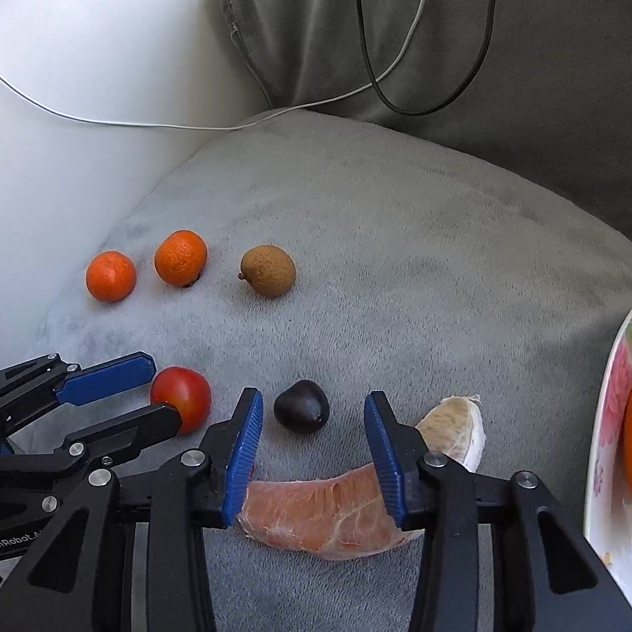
### Which of the peeled pomelo segment and the dark round fruit is the camera farther from?
the dark round fruit

### open gripper how much for the dark round fruit, in mm? No need to be exact.
23 mm

### How far do you reckon the peeled pomelo segment located at column 338, row 515 is from the dark round fruit located at column 302, row 413, in mm? No need to be exact.
45 mm

